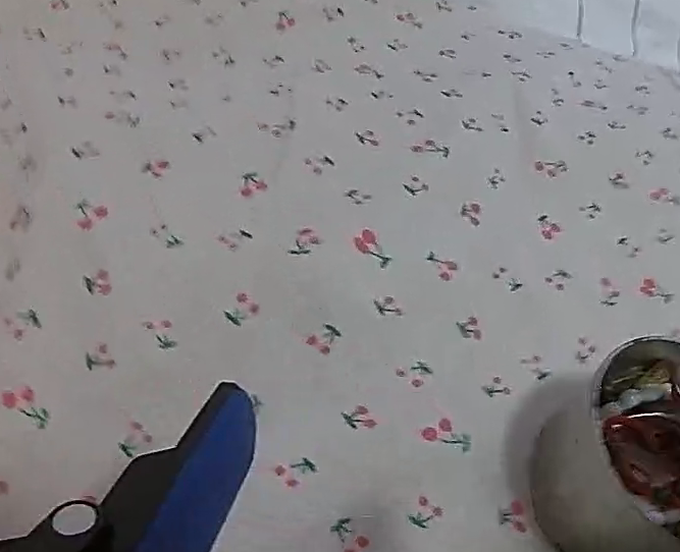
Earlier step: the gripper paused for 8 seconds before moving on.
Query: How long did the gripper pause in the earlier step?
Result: The gripper paused for 8 seconds.
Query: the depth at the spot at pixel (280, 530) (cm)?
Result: The distance between the lens and the spot at pixel (280, 530) is 19.6 cm.
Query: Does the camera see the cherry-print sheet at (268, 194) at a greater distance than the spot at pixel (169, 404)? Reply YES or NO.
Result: YES.
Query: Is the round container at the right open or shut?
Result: Open
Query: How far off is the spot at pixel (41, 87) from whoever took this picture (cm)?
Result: The camera is separated from the spot at pixel (41, 87) by 30.1 cm.
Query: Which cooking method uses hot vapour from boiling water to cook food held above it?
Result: Steaming
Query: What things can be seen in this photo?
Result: Patterned cloth, round container with assorted contents, black-and-blue gripper finger
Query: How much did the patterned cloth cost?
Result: Can't tell from the photo
